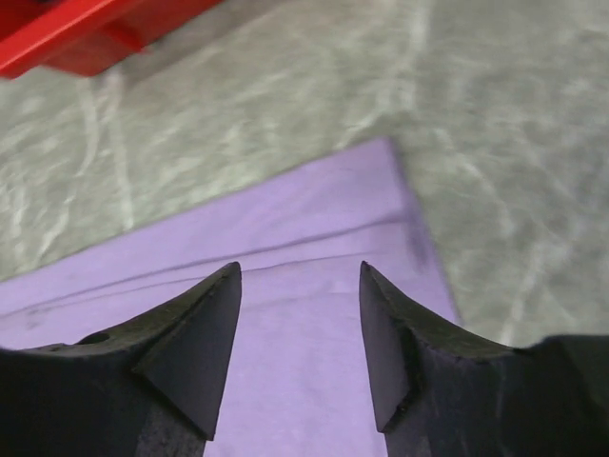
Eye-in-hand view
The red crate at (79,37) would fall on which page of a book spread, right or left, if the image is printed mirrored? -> right
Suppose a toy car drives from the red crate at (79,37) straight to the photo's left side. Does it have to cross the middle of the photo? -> no
